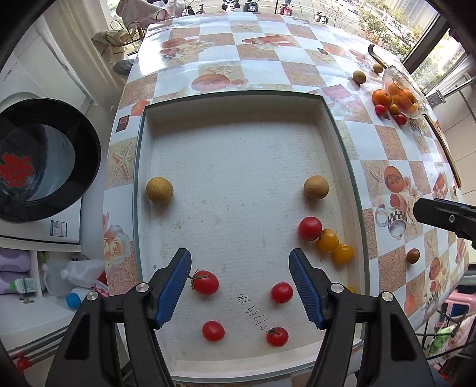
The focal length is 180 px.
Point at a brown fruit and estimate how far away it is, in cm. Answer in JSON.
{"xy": [316, 186], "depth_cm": 16.4}
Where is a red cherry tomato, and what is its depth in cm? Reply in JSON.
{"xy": [309, 229], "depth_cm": 15.7}
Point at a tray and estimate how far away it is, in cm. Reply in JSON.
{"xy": [237, 156], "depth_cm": 18.9}
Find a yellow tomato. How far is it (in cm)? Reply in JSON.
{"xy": [342, 254], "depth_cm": 15.8}
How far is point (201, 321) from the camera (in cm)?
15.3
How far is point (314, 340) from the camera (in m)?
0.151
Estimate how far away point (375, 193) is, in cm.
19.3
